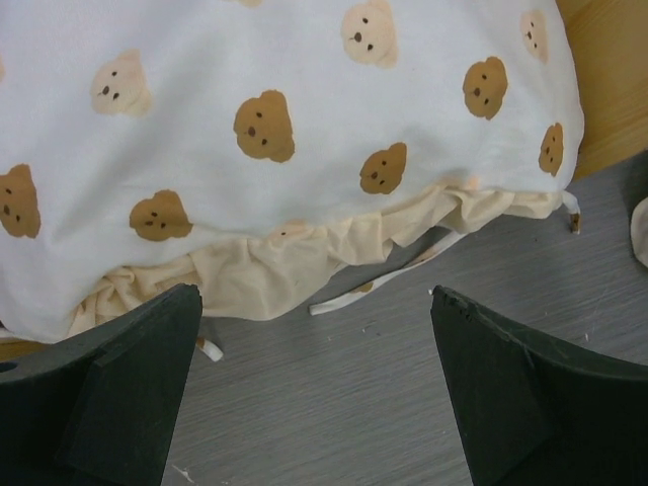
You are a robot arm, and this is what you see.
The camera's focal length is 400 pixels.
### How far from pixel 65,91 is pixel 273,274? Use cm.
Pixel 273,274 and pixel 65,91 sit about 16.1 cm from each other.

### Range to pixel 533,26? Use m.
From the viewpoint of this photo, pixel 533,26 is 0.278 m away.

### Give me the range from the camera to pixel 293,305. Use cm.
The z-distance from the camera to pixel 293,305 is 30.6 cm.

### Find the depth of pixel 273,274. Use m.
The estimated depth of pixel 273,274 from the camera is 0.282 m.

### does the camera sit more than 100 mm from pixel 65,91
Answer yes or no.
Yes.

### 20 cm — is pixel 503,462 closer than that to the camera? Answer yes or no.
Yes.

